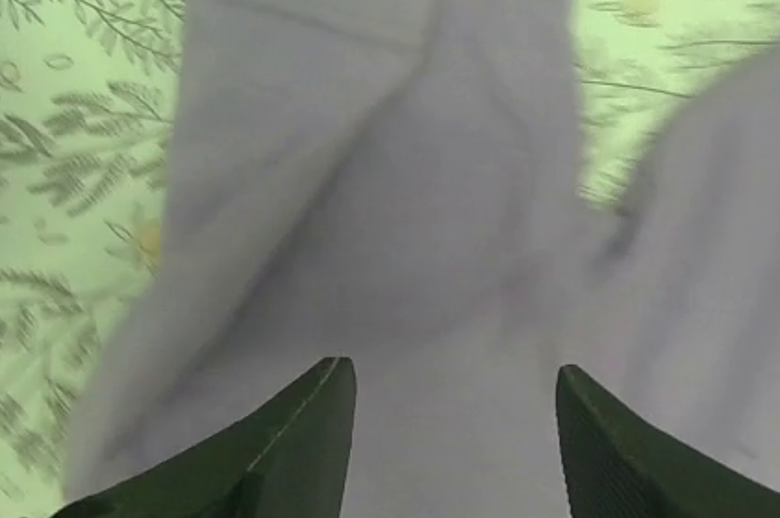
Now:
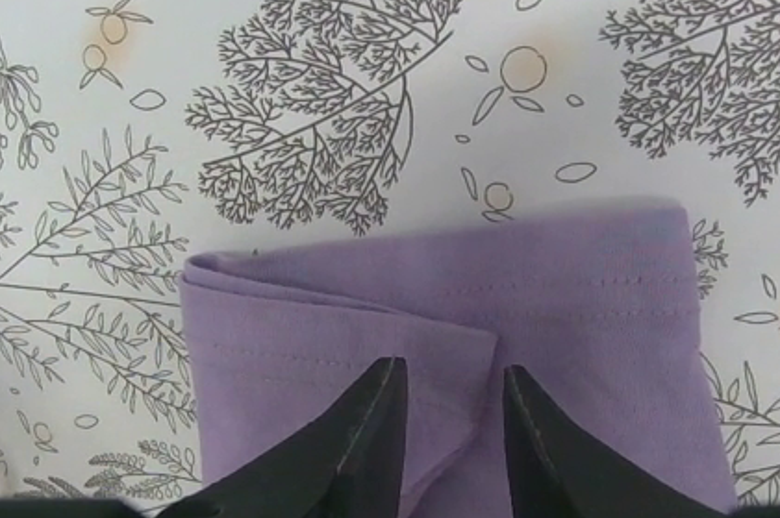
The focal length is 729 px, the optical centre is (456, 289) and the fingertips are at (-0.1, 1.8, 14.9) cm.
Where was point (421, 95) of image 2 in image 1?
out of view
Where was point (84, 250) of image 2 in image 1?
out of view
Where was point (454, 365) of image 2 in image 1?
[405, 13]
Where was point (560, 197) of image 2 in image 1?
out of view
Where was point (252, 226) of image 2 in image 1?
out of view
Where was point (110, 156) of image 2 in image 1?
out of view
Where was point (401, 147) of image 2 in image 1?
out of view
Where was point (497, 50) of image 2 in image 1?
out of view
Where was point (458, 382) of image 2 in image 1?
[407, 24]
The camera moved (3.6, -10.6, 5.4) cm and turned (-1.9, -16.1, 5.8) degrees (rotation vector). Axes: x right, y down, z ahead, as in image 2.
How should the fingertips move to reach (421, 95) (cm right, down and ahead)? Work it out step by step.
Same point in image 1: out of view, so can't triangulate
Depth by eye: about 15.0 cm
Right of the camera = (x - centre x) * depth / focal length = (421 - 456) * 15.0 / 729 = -0.7 cm
Down from the camera = (y - centre y) * depth / focal length = (95 - 289) * 15.0 / 729 = -4.0 cm
Offset = (right, down, depth) - fingertips = (-0.7, -4.0, 15.0) - (-0.1, 1.8, 14.9) = (-0.6, -5.8, 0.1) cm
Between the fingers? no
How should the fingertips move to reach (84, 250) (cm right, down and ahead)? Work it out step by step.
Same point in image 1: out of view, so can't triangulate
Depth by eye: about 18.2 cm
Right of the camera = (x - centre x) * depth / focal length = (84 - 456) * 18.2 / 729 = -9.3 cm
Down from the camera = (y - centre y) * depth / focal length = (250 - 289) * 18.2 / 729 = -1.0 cm
Offset = (right, down, depth) - fingertips = (-9.3, -1.0, 18.2) - (-0.1, 1.8, 14.9) = (-9.2, -2.8, 3.3) cm
Between the fingers? no
